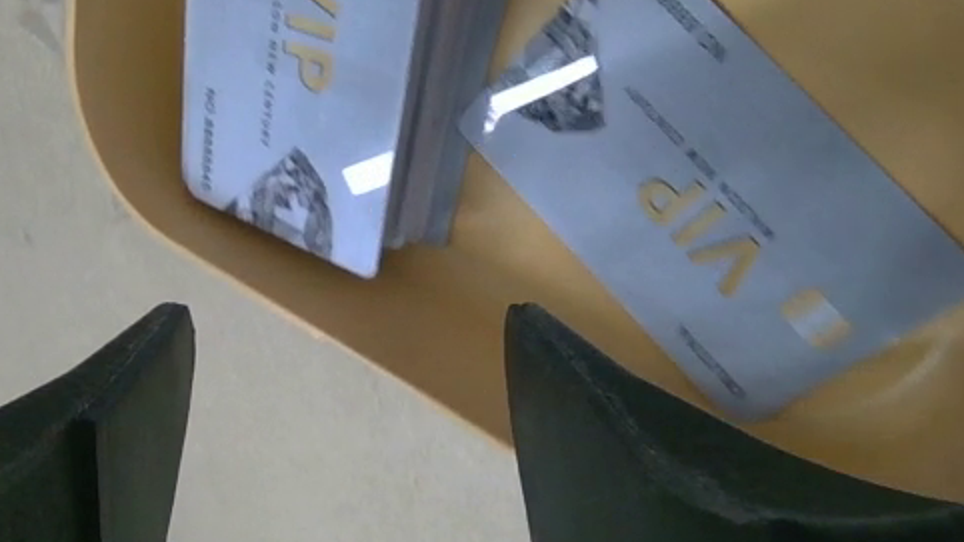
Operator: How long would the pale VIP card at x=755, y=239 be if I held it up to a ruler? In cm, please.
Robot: It measures roughly 8.7 centimetres.
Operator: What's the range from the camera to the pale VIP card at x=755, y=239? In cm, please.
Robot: The pale VIP card at x=755, y=239 sits about 16.6 centimetres away.
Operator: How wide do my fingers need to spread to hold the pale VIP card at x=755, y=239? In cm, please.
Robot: I'd estimate 5.4 centimetres.
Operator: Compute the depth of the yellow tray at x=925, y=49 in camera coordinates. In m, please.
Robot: Around 0.141 metres.
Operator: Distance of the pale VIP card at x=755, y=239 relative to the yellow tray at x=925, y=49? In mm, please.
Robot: ~43 millimetres
